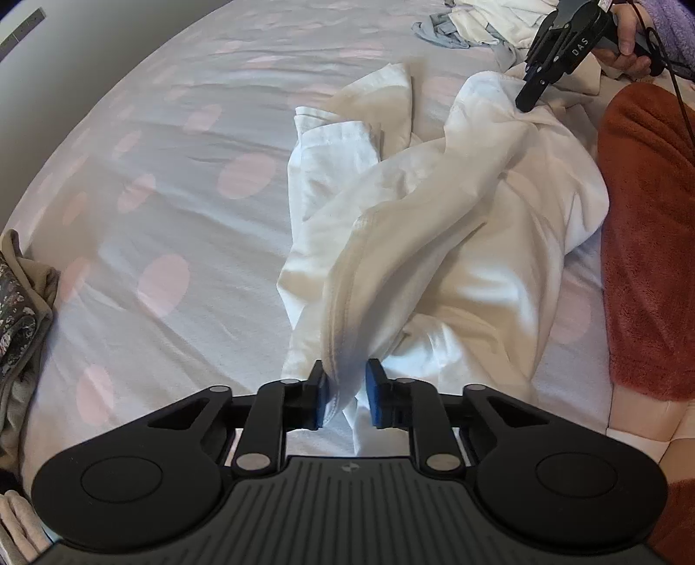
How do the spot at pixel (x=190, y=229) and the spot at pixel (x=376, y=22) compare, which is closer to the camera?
The spot at pixel (x=190, y=229)

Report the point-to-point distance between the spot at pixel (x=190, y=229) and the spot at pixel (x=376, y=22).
51.3 cm

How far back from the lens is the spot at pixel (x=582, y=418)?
19.4 cm

